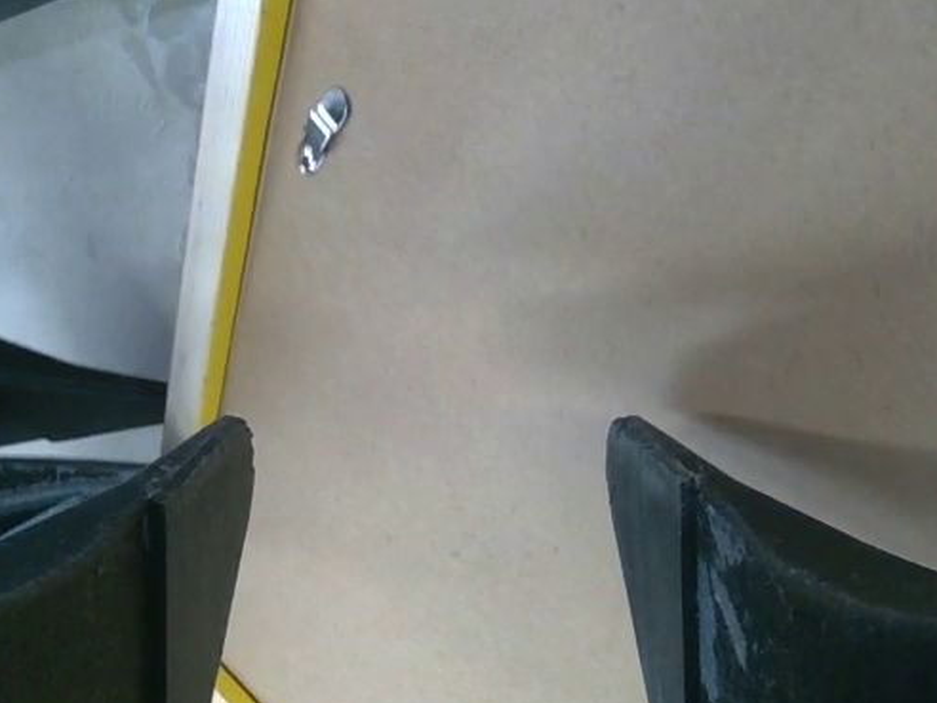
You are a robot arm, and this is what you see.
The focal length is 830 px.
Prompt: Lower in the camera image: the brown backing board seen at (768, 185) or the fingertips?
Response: the fingertips

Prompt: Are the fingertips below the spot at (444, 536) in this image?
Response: no

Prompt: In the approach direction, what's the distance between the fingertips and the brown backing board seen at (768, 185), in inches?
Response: 1.1 in

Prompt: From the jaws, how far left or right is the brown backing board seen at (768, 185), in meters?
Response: 0.058 m to the right

